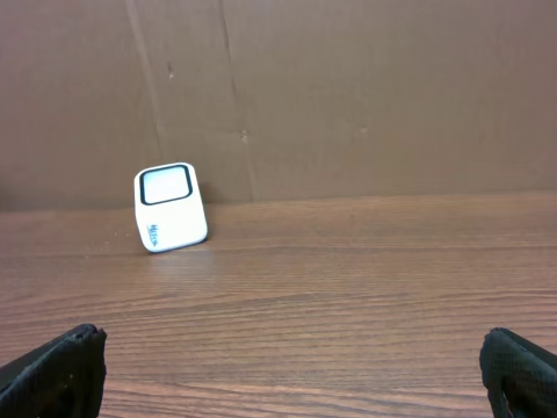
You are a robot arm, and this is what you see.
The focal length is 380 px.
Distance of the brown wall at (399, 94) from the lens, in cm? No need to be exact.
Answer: 54 centimetres
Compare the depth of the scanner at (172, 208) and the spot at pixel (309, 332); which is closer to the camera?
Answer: the spot at pixel (309, 332)
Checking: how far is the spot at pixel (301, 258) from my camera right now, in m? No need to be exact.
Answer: 0.48 metres
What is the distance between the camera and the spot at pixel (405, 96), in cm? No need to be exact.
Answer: 54 centimetres
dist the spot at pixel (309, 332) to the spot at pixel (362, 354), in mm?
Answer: 56 millimetres
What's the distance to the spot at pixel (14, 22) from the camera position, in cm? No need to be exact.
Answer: 61 centimetres
